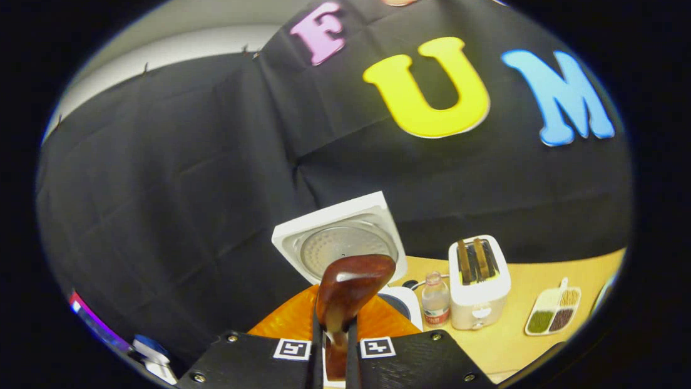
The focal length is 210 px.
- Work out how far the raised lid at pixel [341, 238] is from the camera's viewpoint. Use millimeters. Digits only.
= 339
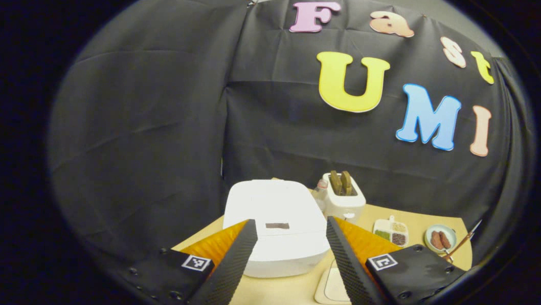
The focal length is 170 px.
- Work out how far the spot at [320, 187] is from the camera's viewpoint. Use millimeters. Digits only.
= 554
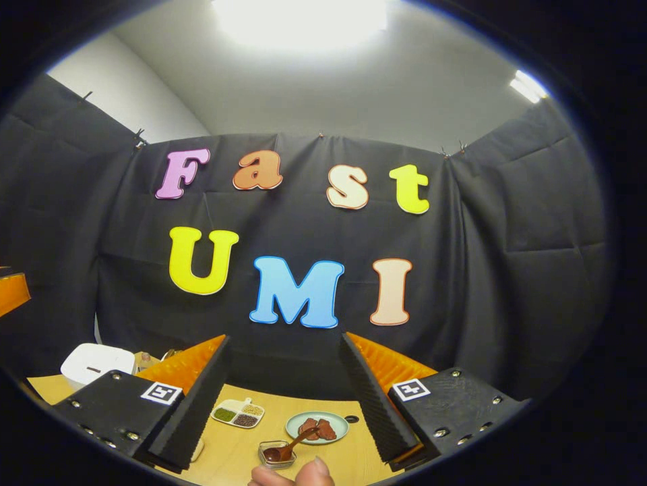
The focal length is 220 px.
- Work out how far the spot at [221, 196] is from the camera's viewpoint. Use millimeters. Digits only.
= 863
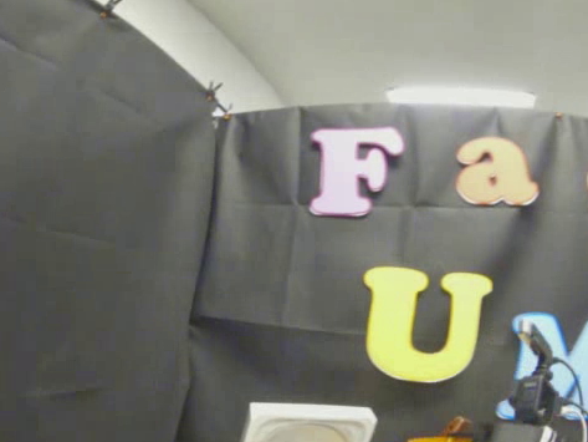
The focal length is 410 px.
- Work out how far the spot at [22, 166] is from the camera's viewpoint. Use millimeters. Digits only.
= 665
